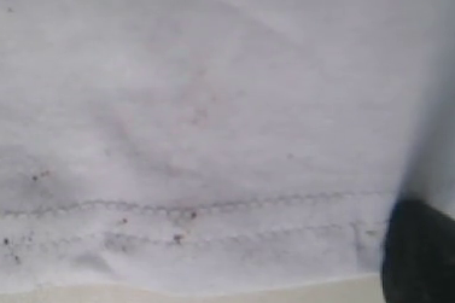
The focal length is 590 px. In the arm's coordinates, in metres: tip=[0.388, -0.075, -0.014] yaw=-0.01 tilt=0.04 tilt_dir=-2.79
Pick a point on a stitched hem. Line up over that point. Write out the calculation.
Stitched hem: at (151, 233)
Spot straight below the gripper: (156, 237)
Error right in the picture: about -0.001 m
Error up in the picture: about 0.001 m
Picture right, in the arm's axes = (cos(yaw), sin(yaw)) = (cos(-0.01), sin(-0.01)) = (1.000, -0.010)
Picture up, in the arm's axes = (-sin(yaw), cos(yaw)) = (0.010, 1.000)
Move = error right * picture right + error up * picture up = -0.001 * (1.000, -0.010) + 0.001 * (0.010, 1.000) = (-0.001, 0.001) m
New position = tip + move = (0.388, -0.075) + (-0.001, 0.001) = (0.387, -0.074) m
Distance to move = sqrt((-0.001)^2 + 0.001^2) = 0.001 m
Lined up before the move (within 0.02 m)? 0.001 < 0.02, so yes
